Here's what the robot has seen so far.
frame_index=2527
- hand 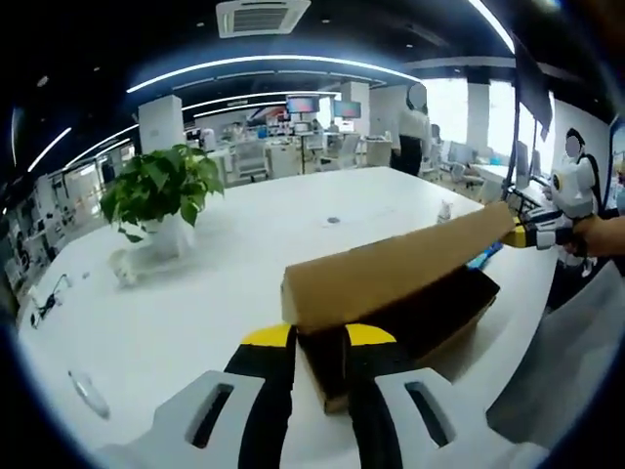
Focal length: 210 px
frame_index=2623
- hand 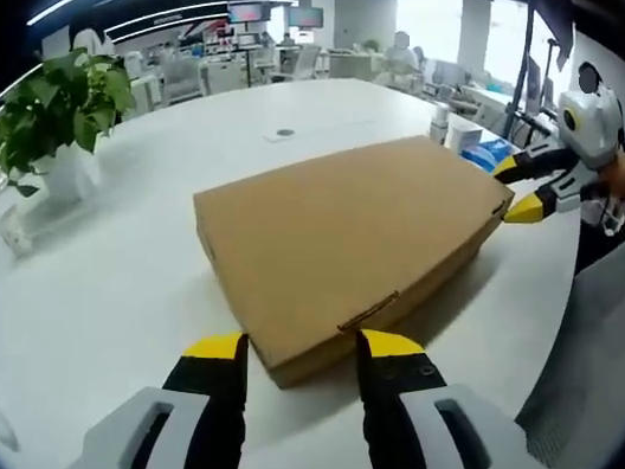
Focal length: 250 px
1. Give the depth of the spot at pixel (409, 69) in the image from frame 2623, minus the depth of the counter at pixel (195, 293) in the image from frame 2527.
2.217 m.
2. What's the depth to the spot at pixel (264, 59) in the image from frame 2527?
About 2.925 m.
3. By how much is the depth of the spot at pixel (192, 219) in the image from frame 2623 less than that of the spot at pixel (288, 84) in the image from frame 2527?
4.746 m.
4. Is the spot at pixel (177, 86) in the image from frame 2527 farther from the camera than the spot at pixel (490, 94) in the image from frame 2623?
Yes.
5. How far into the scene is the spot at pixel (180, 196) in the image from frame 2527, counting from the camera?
About 0.370 m.
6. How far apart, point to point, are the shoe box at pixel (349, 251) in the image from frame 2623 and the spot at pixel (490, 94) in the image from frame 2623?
About 2.767 m.
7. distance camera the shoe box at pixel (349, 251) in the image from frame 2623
About 0.151 m.
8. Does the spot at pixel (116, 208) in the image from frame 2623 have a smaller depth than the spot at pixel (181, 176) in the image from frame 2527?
Yes.
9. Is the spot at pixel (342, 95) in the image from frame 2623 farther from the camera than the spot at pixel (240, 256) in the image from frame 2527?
Yes.
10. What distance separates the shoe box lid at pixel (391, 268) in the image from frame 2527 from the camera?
About 0.117 m.
